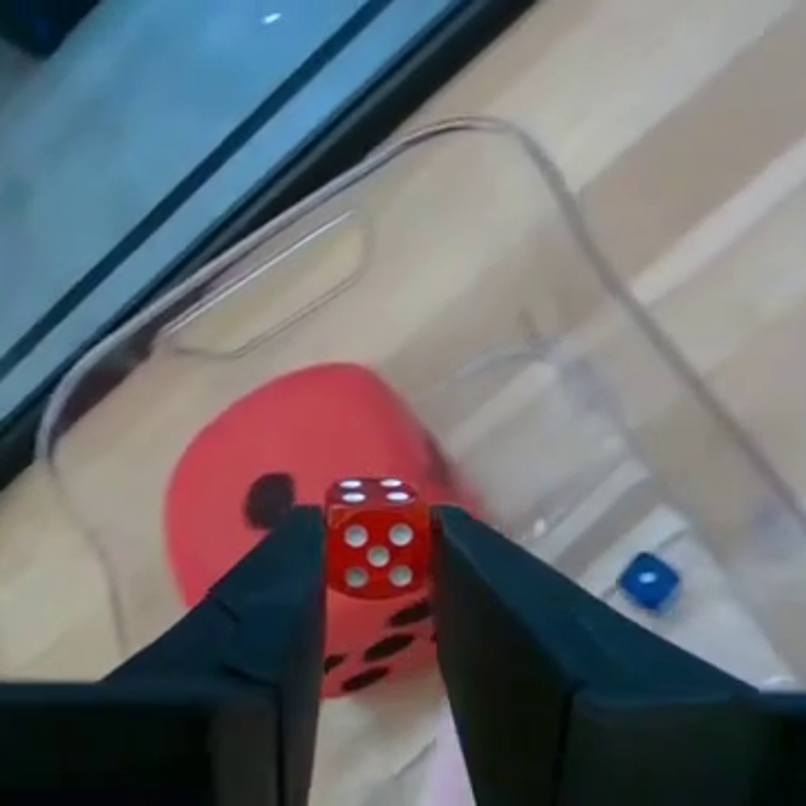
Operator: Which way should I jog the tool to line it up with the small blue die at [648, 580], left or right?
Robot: Right.
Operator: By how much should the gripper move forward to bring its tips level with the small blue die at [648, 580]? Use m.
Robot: 0.094 meters.
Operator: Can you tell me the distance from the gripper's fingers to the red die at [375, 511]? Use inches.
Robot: 0.4 inches.
